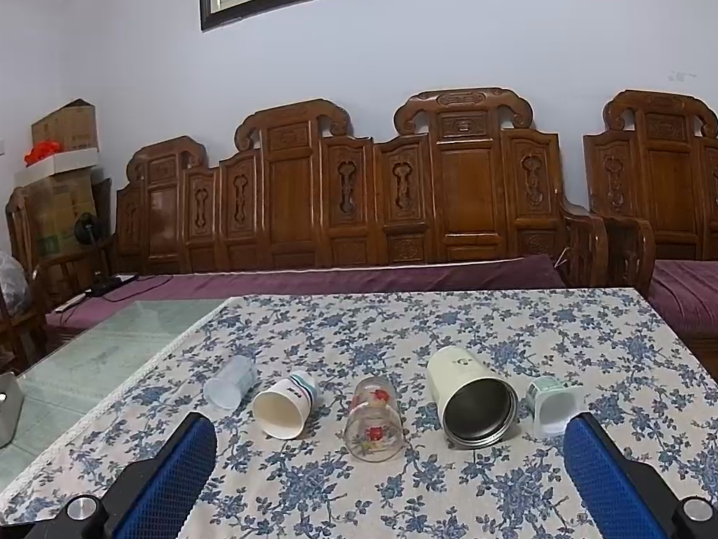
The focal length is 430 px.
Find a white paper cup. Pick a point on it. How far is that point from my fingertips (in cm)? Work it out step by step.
Where the fingertips would meet: at (393, 417), depth: about 12.9 cm
White paper cup: at (281, 409), depth: about 51.1 cm
Forward = object depth - fingertip depth = 51.1 - 12.9 = 38.2 cm
Right of the fingertips: about -13.6 cm
Down from the fingertips: about 10.0 cm
Straight-line distance = sqrt(forward^2 + right^2 + down^2) = sqrt(38.2^2 + (-13.6)^2 + 10.0^2) = 41.8 cm
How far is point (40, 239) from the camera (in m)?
1.638
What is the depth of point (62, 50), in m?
1.764
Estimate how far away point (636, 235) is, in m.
0.946
